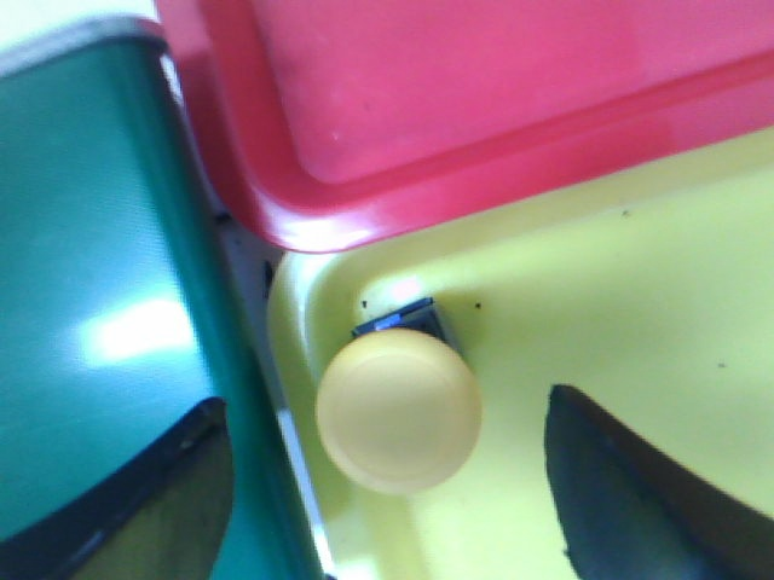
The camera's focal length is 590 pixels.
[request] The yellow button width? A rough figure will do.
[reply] 4cm.
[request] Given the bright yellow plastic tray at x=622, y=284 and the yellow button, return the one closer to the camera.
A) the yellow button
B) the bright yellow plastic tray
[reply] A
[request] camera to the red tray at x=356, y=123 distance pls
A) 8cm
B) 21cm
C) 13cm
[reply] B
